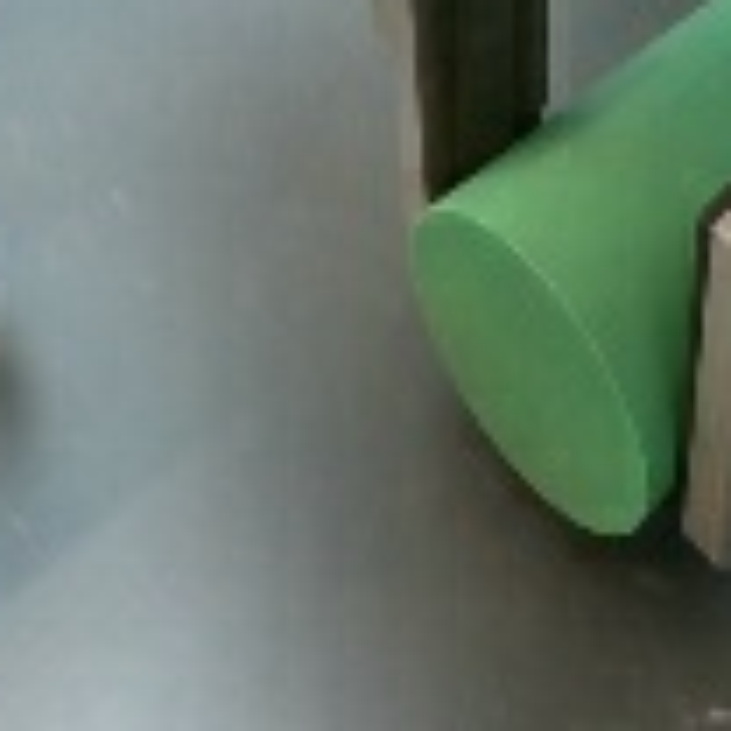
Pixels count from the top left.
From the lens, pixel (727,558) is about 5 inches away.
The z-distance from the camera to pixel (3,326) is 7 inches.
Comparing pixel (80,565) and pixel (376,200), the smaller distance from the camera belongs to pixel (80,565).
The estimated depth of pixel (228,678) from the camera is 6 inches.
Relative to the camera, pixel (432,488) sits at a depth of 6 inches.
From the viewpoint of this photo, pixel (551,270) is 5 inches away.
